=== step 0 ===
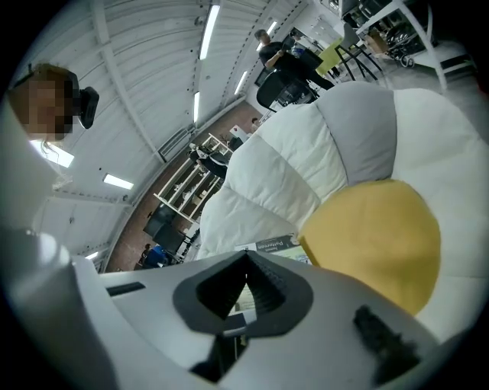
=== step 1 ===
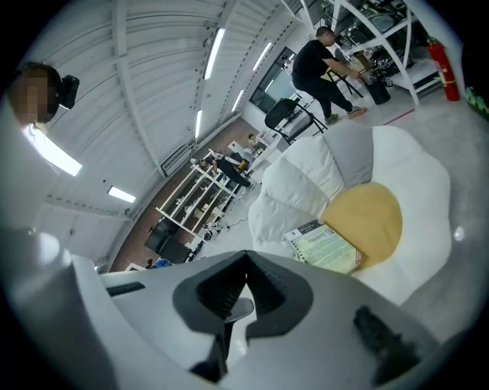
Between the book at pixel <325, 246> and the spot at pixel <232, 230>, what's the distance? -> It comes to 8.0ft.
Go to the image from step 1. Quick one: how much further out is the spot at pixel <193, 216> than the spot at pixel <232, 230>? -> About 6.0ft.
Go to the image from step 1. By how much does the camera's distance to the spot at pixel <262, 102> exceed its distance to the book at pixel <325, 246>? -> 15.8ft farther.
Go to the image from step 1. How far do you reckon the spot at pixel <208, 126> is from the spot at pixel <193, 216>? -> The distance is about 14.9ft.
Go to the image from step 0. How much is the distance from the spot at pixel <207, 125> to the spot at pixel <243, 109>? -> Best guess: 7.2ft.
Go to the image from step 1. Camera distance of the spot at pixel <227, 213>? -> The depth is 14.4ft.
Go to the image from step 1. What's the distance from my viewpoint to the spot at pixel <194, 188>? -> 15.1ft or so.
